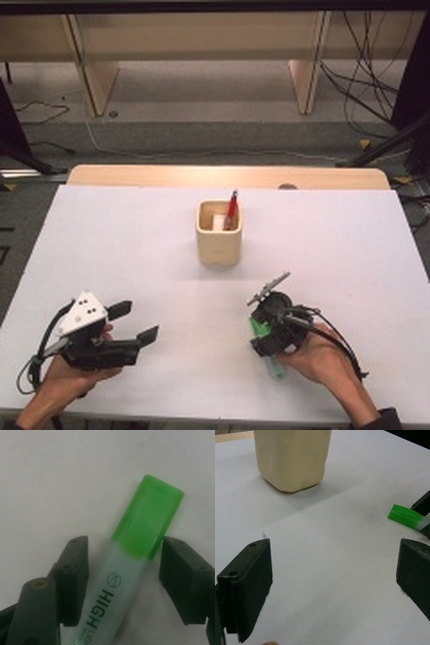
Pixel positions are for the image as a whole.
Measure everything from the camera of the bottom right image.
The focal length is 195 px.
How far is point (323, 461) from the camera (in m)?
0.279
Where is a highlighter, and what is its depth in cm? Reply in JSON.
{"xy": [404, 513], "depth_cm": 26.6}
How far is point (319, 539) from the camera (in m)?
0.230
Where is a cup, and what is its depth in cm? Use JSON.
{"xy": [290, 457], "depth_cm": 23.8}
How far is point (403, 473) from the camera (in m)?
0.388
